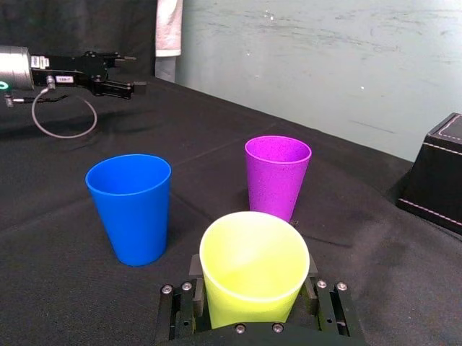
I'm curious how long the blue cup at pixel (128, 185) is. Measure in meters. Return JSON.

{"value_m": 0.094}

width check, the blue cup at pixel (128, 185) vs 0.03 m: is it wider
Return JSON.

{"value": true}

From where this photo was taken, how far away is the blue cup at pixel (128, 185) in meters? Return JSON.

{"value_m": 0.255}

